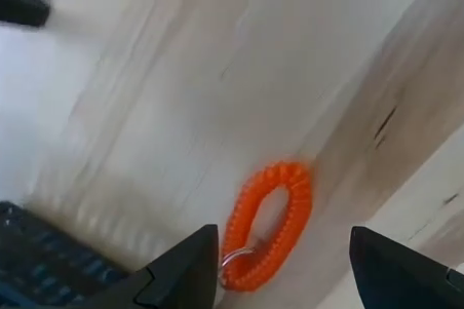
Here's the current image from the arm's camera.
> How far am I from the orange coil, measured at the fingertips?
a. 43 mm b. 155 mm c. 82 mm d. 23 mm
a
